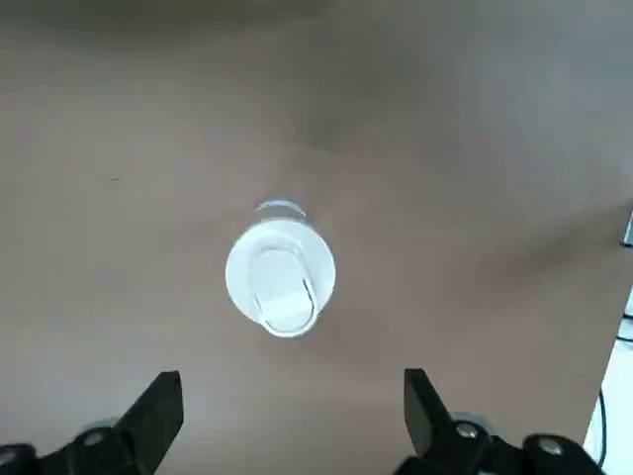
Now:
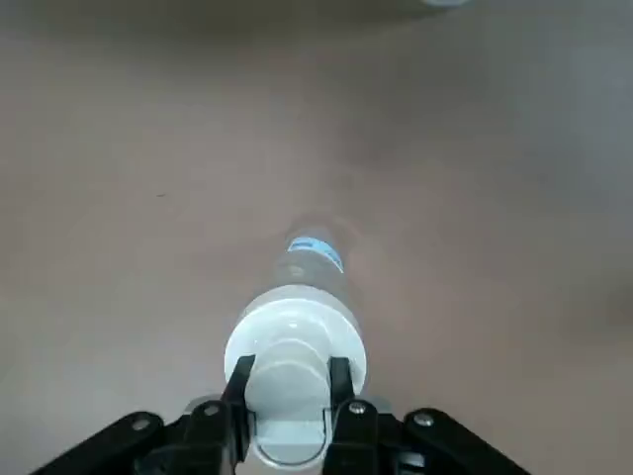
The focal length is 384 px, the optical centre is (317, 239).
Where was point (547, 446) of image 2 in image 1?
[471, 388]
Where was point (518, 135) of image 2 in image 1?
[436, 119]
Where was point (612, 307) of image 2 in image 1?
[517, 264]
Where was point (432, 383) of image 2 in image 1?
[374, 340]
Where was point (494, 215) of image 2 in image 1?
[419, 189]
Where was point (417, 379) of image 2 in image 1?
[361, 337]
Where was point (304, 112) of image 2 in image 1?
[250, 98]
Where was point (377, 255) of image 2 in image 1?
[320, 227]
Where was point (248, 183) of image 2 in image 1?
[200, 164]
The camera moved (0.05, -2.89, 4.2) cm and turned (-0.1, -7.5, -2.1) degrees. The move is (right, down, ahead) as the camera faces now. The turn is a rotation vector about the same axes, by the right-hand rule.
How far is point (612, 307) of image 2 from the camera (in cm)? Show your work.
Match in image 1: (517, 264)
Lens distortion: small
With the camera's turn undone = (517, 264) rotated by (0.1, 7.5, 2.1) degrees = (585, 274)
Shift in y = 274 − 307 = -33 px
Pixels from centre = 274 − 239 = 35 px
Depth = (focal length × move down − pixels from centre × move ahead) ÷ shift = (384 × (-2.89) − 35 × 4.2) ÷ (-33) = (-1109.76 − 147) ÷ (-33) = -1256.76 ÷ (-33) = 38.1 cm
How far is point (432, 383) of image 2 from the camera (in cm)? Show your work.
Match in image 1: (374, 340)
Lens distortion: small
With the camera's turn undone = (374, 340) rotated by (0.1, 7.5, 2.1) degrees = (423, 345)
Shift in y = 345 − 383 = -38 px
Pixels from centre = 345 − 239 = 106 px
Depth = (focal length × move down − pixels from centre × move ahead) ÷ shift = (384 × (-2.89) − 106 × 4.2) ÷ (-38) = (-1109.76 − 445.2) ÷ (-38) = -1554.96 ÷ (-38) = 40.9 cm
